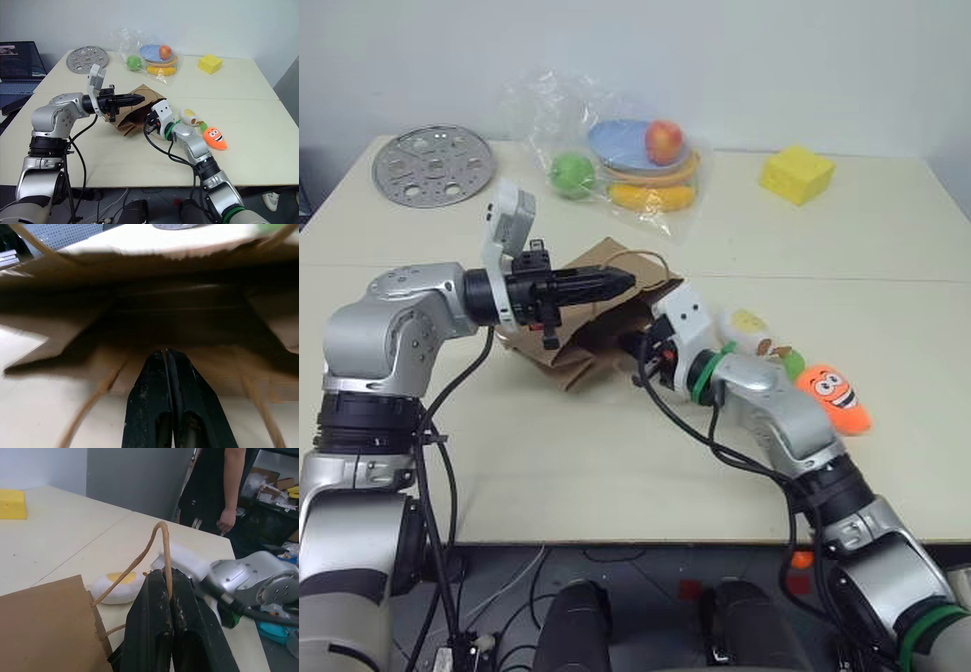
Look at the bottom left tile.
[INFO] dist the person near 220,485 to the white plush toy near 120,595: 81.3 cm.
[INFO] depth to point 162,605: 6.3 cm.
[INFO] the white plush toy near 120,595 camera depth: 29.2 cm.
